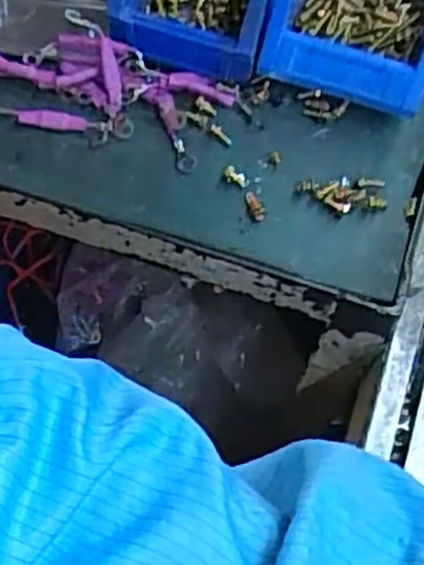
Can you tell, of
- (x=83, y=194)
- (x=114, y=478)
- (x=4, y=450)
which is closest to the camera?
(x=4, y=450)

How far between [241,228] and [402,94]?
0.14 meters

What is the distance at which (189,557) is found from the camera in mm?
250

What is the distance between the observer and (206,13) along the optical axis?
55.4cm

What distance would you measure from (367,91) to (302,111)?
0.04 metres

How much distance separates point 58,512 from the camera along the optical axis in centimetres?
24.1

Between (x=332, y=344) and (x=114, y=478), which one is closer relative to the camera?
(x=114, y=478)

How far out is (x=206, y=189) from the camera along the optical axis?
1.604ft

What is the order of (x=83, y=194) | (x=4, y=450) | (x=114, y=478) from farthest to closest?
(x=83, y=194) > (x=114, y=478) > (x=4, y=450)

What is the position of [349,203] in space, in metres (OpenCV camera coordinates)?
(0.085, -0.048, 0.490)

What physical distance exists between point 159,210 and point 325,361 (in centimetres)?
15.3

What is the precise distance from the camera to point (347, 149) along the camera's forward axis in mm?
509

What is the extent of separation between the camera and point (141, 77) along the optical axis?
51.7 cm

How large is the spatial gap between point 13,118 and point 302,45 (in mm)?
193

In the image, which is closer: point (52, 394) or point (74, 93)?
point (52, 394)

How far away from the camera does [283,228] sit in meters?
0.48

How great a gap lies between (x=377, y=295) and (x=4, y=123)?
0.867 feet

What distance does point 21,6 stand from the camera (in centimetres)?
52.7

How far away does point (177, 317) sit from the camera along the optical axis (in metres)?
0.72

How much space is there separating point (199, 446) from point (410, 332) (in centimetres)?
23.8

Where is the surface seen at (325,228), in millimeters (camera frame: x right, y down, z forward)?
(70, -33, 486)

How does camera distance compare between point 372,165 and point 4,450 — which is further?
point 372,165

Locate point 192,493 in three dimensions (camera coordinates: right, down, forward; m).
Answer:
(-0.007, 0.075, 0.262)
